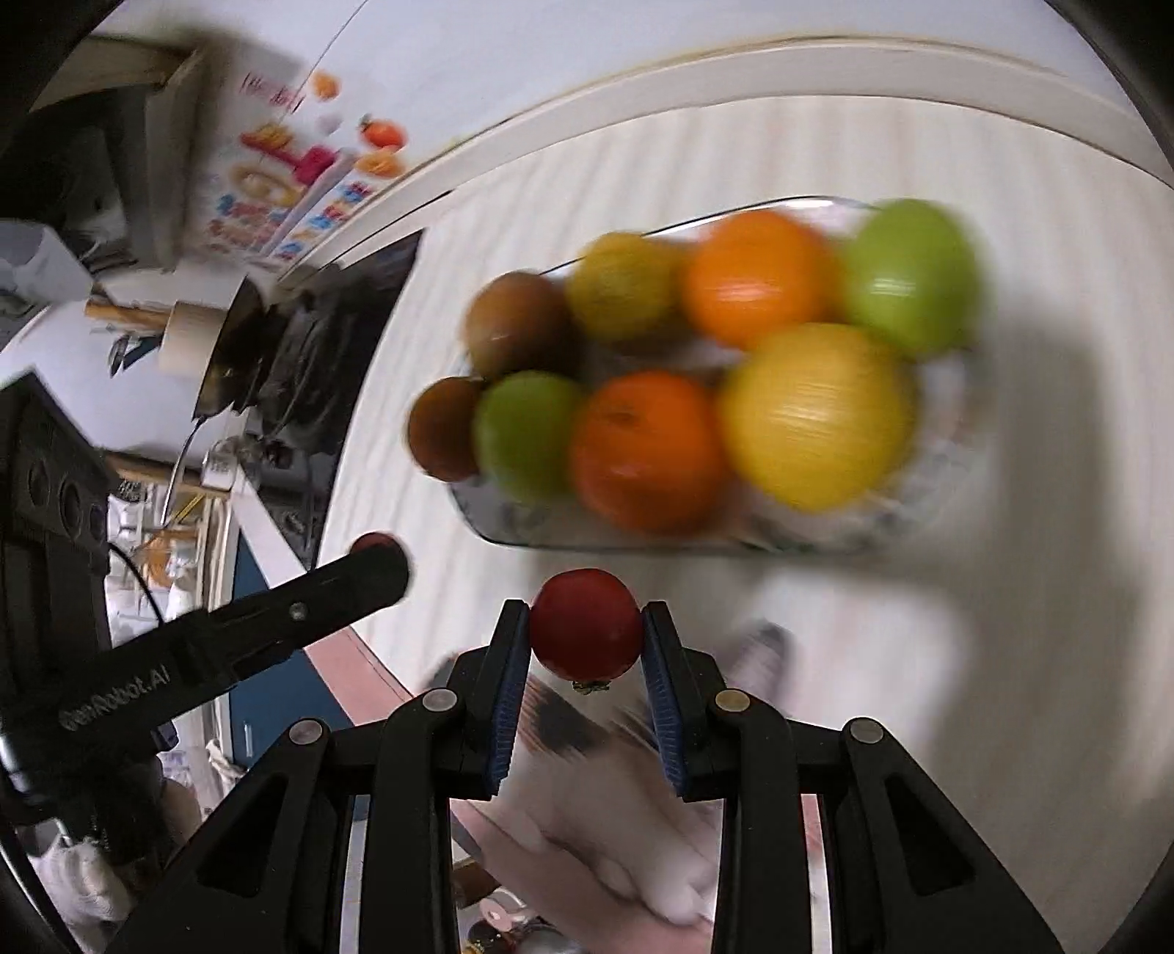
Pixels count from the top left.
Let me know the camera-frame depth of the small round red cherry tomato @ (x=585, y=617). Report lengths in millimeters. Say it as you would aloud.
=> One hundred thirteen millimetres.
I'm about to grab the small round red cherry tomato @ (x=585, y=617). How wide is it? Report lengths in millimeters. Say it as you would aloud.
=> Thirty-two millimetres.
